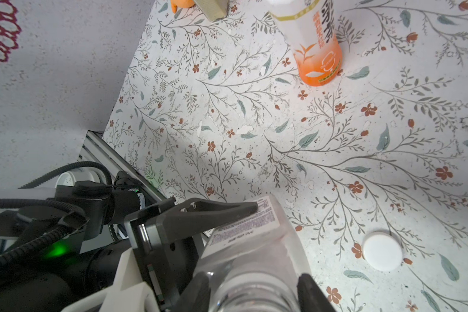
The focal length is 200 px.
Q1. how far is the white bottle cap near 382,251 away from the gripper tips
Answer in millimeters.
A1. 201 mm

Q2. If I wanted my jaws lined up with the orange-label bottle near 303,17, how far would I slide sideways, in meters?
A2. 0.043 m right

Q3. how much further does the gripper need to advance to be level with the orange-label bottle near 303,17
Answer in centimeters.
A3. 15.2 cm

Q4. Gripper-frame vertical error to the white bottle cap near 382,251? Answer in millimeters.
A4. 88 mm down

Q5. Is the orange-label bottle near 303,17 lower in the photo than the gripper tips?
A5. no

